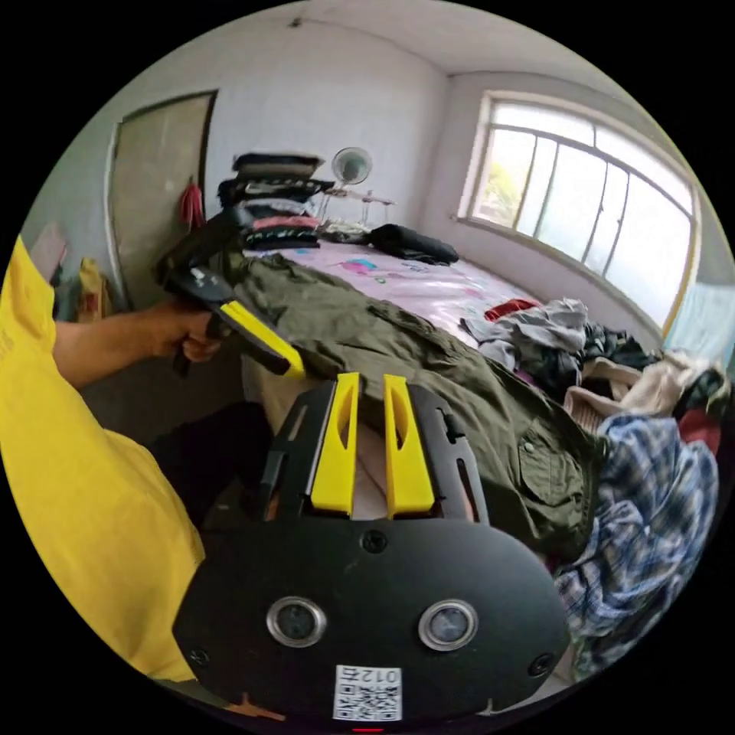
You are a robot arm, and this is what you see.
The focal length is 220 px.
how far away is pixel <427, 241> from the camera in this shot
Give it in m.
1.224 m

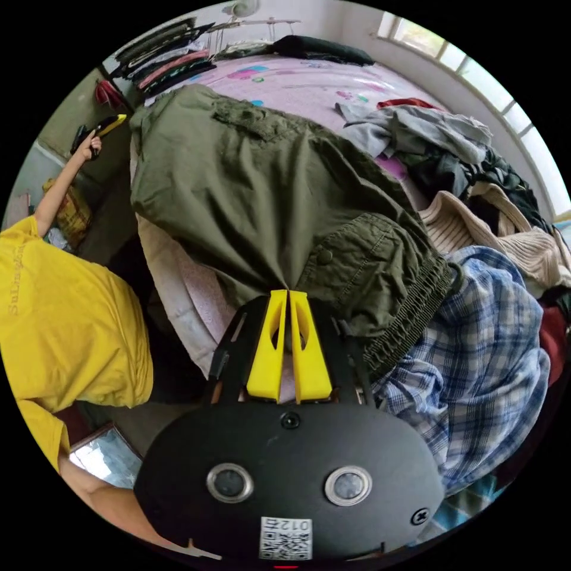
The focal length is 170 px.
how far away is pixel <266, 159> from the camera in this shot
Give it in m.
0.204 m

